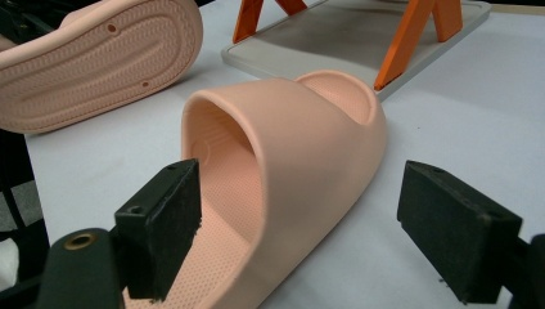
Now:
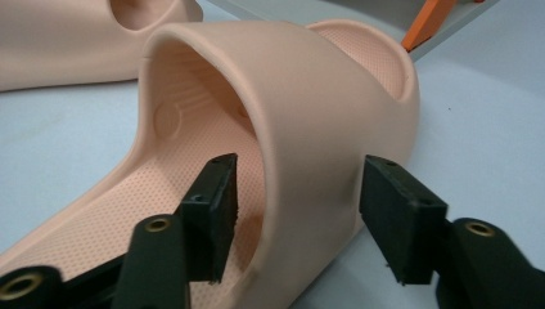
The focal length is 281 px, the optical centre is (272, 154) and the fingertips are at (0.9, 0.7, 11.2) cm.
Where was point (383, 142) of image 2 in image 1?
[353, 157]
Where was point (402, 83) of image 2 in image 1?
[368, 112]
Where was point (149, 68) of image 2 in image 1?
[188, 119]
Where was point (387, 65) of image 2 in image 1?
[357, 100]
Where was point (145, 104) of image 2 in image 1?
[186, 142]
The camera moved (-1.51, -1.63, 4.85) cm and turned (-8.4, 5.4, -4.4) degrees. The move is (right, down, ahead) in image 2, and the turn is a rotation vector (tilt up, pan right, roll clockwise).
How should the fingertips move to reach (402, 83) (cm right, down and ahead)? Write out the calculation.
In image 1: (368, 112)
Lens distortion: small
Corrected for the turn = (368, 112) rotated by (8.4, -5.4, 4.4) degrees = (346, 77)
Disparity in x = 346 - 402 = -56 px
Pixels from centre = 346 - 272 = 74 px
Depth = (focal length * move right - pixels from centre * move ahead) / disparity = (281 * (-1.51) - 74 * 4.85) / (-56) = (-424.31 - 358.9) / (-56) = -783.21 / (-56) = 14.0 cm
Right of the camera = (x - centre x) * depth / focal length = (402 - 272) * 14.0 / 281 = 6.5 cm
Down from the camera = (y - centre y) * depth / focal length = (83 - 154) * 14.0 / 281 = -3.5 cm
Offset = (right, down, depth) - fingertips = (6.5, -3.5, 14.0) - (0.9, 0.7, 11.2) = (5.6, -4.2, 2.8) cm
Between the fingers? no
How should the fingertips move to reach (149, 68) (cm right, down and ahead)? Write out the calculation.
In image 1: (188, 119)
Lens distortion: small
Corrected for the turn = (188, 119) rotated by (8.4, -5.4, 4.4) degrees = (160, 66)
Disparity in x = 160 - 149 = 11 px
Pixels from centre = 160 - 272 = -112 px
Depth = (focal length * move right - pixels from centre * move ahead) / disparity = (281 * (-1.51) - (-112) * 4.85) / 11 = (-424.31 - (-543.2)) / 11 = 118.89 / 11 = 10.8 cm
Right of the camera = (x - centre x) * depth / focal length = (149 - 272) * 10.8 / 281 = -4.7 cm
Down from the camera = (y - centre y) * depth / focal length = (68 - 154) * 10.8 / 281 = -3.3 cm
Offset = (right, down, depth) - fingertips = (-4.7, -3.3, 10.8) - (0.9, 0.7, 11.2) = (-5.6, -4.0, -0.4) cm
Between the fingers? no
